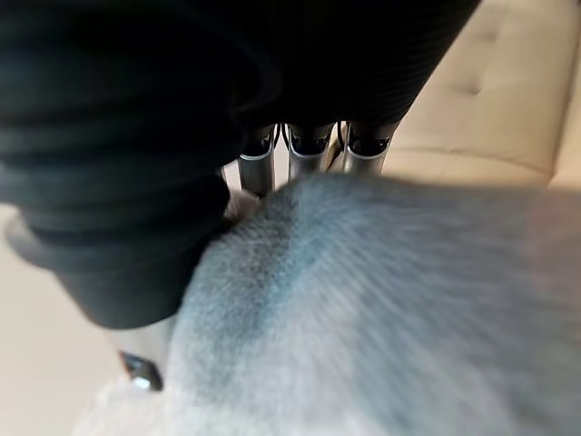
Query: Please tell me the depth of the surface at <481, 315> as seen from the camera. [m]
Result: 0.044 m
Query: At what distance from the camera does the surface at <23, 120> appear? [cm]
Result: 3.5 cm
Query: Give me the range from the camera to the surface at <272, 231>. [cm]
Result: 6.7 cm
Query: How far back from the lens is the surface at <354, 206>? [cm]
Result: 6.3 cm
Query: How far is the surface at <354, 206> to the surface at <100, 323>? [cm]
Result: 6.8 cm
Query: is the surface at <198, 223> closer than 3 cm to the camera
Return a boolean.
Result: false
